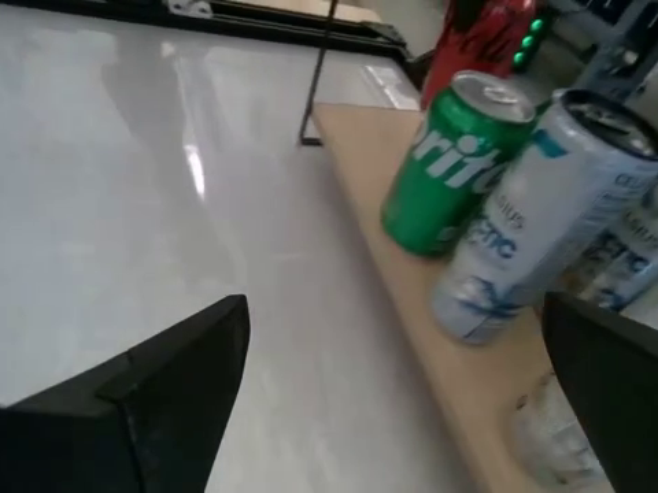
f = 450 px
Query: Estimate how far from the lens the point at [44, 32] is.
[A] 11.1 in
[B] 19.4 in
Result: B
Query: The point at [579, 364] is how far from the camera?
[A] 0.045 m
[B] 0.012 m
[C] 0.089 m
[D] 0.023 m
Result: C
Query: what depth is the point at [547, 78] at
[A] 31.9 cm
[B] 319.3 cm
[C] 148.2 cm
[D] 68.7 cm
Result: B
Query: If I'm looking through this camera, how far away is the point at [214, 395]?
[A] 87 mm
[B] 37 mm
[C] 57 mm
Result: A
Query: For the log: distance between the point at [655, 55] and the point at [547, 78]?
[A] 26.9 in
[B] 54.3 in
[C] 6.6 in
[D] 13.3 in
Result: A
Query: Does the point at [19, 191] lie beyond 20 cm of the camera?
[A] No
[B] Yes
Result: B
